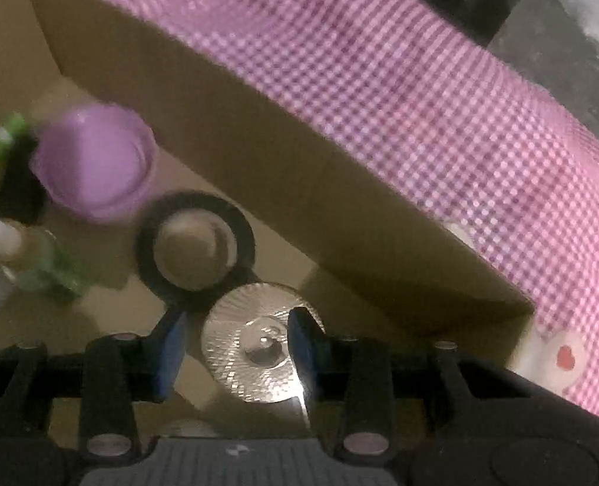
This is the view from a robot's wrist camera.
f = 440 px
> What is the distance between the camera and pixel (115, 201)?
23.1cm
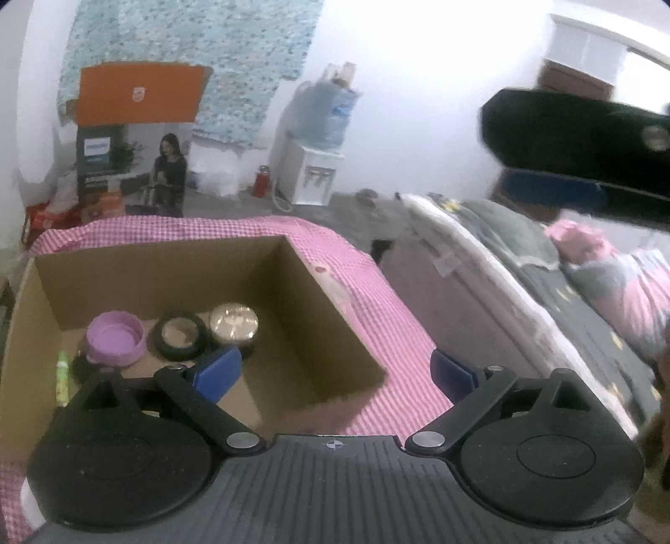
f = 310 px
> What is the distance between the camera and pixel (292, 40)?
131.5cm
